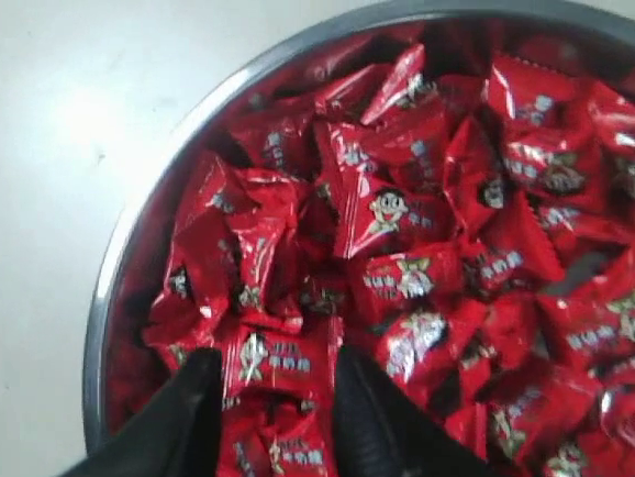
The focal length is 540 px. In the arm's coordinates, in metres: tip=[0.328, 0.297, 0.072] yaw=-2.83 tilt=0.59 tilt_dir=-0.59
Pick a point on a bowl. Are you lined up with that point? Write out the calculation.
Bowl: pixel (587, 33)
Spot straight below the gripper: (358, 352)
Gap right in the image: about 0.070 m
Gap up in the image: about 0.097 m
Image right, in the arm's axes = (cos(yaw), sin(yaw)) = (cos(-2.83), sin(-2.83)) = (-0.952, -0.307)
Image up, in the arm's axes = (-sin(yaw), cos(yaw)) = (0.307, -0.952)
Move = gap right * image right + gap up * image up = 0.070 * (-0.952, -0.307) + 0.097 * (0.307, -0.952) = (-0.037, -0.114) m
New position = tip + move = (0.328, 0.297) + (-0.037, -0.114) = (0.291, 0.183) m
Length of the move = sqrt((-0.037)^2 + (-0.114)^2) = 0.120 m
Lined up (within 0.02 m)? 0.120 >= 0.02, so no
